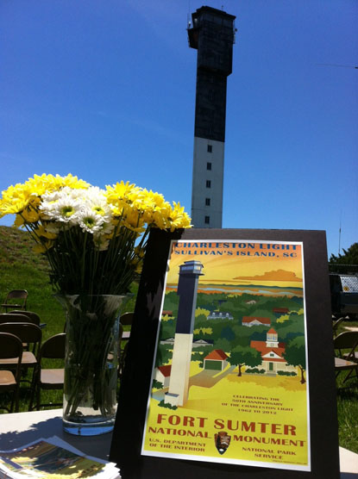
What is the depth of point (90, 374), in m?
1.10
